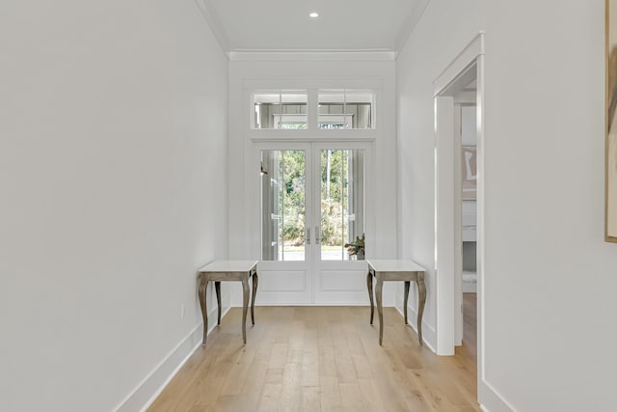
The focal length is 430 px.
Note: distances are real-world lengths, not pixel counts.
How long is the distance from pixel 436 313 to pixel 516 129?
6.50ft

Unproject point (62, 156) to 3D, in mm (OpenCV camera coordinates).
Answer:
(-1021, -204, 1795)

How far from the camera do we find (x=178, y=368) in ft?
10.9

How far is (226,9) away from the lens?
4258mm

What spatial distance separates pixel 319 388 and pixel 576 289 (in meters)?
1.81

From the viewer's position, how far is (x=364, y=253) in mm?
5570

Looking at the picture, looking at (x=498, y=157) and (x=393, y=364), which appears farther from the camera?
(x=393, y=364)

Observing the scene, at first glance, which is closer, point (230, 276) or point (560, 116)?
point (560, 116)

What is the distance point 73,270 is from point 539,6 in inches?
95.3

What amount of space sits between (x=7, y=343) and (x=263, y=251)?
4116 millimetres

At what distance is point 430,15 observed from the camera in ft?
12.7

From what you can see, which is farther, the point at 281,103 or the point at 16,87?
the point at 281,103

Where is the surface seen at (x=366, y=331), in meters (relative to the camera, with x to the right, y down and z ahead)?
(0.59, 1.27, 4.39)

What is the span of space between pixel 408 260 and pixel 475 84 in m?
2.00

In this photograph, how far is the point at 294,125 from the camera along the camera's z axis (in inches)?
219

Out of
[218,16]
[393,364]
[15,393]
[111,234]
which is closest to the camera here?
[15,393]

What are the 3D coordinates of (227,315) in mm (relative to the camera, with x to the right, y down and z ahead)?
(-941, 1270, 5004)

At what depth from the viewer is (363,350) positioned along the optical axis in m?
3.77

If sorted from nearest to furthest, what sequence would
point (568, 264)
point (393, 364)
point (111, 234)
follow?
point (568, 264), point (111, 234), point (393, 364)

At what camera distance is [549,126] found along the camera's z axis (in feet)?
6.36

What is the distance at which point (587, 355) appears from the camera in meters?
1.67

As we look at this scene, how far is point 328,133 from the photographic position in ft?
18.1

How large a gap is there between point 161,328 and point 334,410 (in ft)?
4.24
